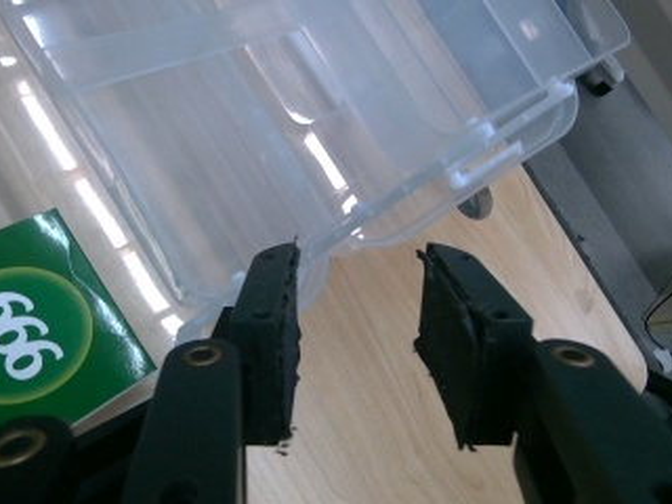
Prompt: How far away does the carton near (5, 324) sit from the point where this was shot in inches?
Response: 7

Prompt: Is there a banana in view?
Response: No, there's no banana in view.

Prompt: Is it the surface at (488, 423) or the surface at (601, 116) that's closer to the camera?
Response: surface at (488, 423)

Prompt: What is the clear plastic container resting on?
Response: A light wooden table.

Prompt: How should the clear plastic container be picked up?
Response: Grip it gently by an edge and keep it level, since thin plastic can flex or crack.

